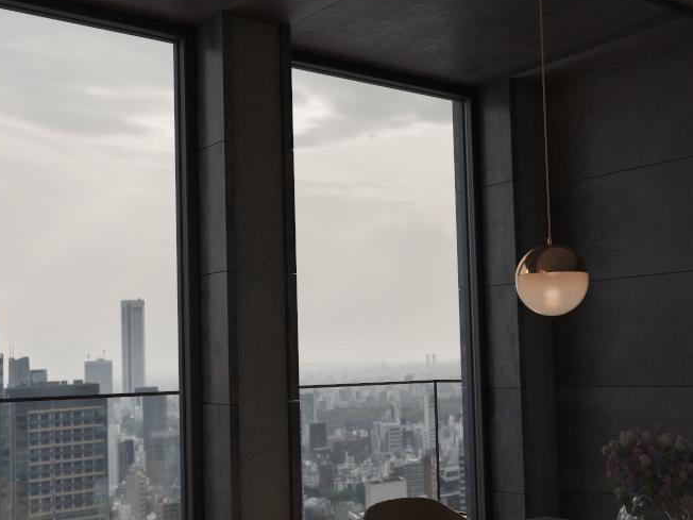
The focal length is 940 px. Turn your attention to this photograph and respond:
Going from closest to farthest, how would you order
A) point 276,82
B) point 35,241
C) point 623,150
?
point 35,241
point 276,82
point 623,150

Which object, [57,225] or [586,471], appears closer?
[57,225]

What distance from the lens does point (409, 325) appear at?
5.26 m

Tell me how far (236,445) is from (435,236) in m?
1.89

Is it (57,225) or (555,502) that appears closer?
(57,225)

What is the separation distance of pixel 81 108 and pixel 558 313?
235 cm

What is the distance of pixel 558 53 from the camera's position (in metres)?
5.13

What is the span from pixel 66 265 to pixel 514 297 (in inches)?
101

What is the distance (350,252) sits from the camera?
506 cm

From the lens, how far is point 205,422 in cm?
433

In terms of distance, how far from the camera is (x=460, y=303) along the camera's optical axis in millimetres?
5523

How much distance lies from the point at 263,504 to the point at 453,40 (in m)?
2.51

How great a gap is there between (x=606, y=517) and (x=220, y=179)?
9.43ft

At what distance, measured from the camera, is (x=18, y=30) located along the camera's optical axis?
4084 mm

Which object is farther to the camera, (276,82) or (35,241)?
(276,82)

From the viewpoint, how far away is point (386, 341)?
16.9ft

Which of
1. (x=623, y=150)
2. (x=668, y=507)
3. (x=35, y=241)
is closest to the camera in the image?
(x=668, y=507)

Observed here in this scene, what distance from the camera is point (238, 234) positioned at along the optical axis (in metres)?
4.33

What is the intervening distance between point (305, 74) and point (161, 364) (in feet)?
5.67

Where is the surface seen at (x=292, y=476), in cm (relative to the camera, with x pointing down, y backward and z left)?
(101, -434, 25)

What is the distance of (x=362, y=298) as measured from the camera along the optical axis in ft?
16.7

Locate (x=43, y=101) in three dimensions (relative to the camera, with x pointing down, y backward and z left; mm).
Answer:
(-684, -4112, 1316)

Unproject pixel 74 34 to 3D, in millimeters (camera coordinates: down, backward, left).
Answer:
(-1001, -4239, 1209)
